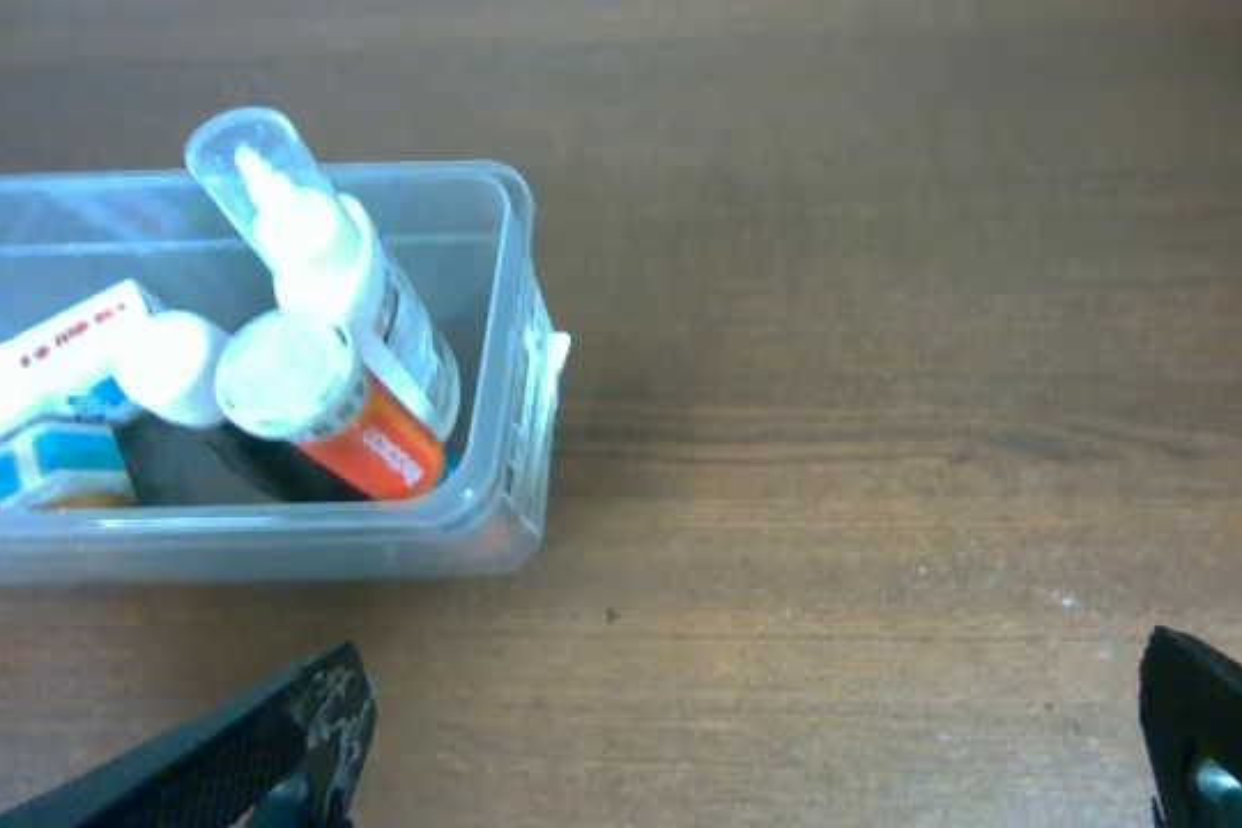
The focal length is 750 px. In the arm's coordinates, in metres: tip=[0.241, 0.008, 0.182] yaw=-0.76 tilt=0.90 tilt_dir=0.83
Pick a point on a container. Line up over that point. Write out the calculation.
Container: pixel (104, 228)
Spot straight below the gripper: (744, 753)
Error right in the image ≈ -0.242 m
Error up in the image ≈ 0.178 m
Image right, in the arm's axes = (cos(yaw), sin(yaw)) = (cos(-0.76), sin(-0.76)) = (0.725, -0.689)
Image up, in the arm's axes = (-sin(yaw), cos(yaw)) = (0.689, 0.725)
Move = error right · image right + error up · image up = -0.242 · (0.725, -0.689) + 0.178 · (0.689, 0.725) = (-0.053, 0.296) m
New position = tip + move = (0.241, 0.008) + (-0.053, 0.296) = (0.188, 0.304) m
Distance to move = √((-0.053)² + 0.296²) = 0.301 m
Lined up before moving (within 0.02 m)? 0.301 ≥ 0.02, so no
